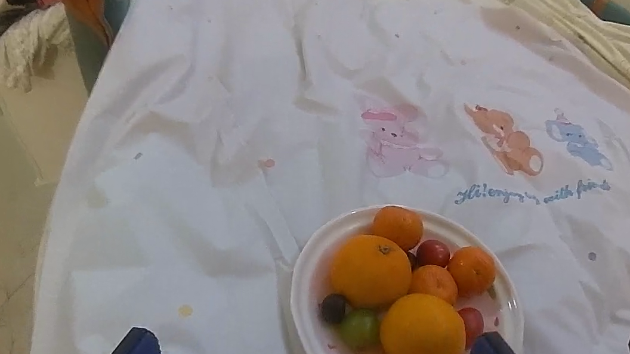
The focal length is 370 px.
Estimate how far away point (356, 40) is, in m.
0.56
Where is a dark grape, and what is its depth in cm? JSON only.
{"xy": [333, 308], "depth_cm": 27.0}
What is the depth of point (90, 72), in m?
0.41
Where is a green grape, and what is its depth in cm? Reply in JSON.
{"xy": [360, 327], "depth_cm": 25.9}
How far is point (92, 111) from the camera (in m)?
0.35
